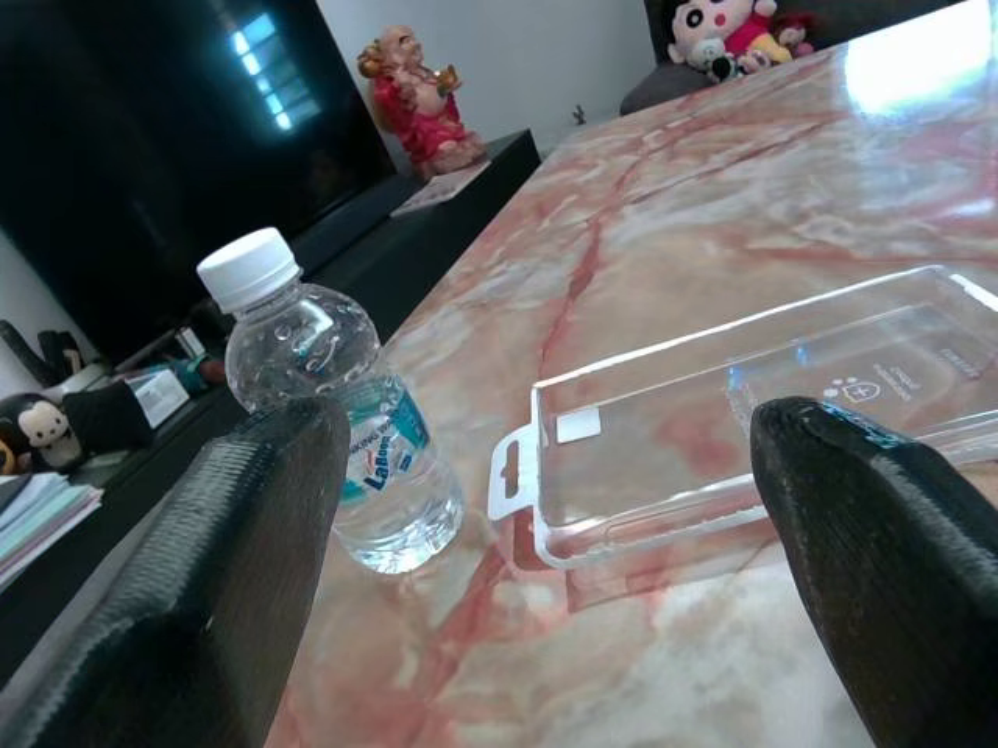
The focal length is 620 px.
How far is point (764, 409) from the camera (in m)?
0.097
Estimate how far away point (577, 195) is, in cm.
55.2
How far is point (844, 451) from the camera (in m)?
0.075
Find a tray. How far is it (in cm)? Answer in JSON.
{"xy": [629, 458], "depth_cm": 23.5}
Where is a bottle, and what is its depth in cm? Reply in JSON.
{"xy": [303, 342], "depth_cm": 19.8}
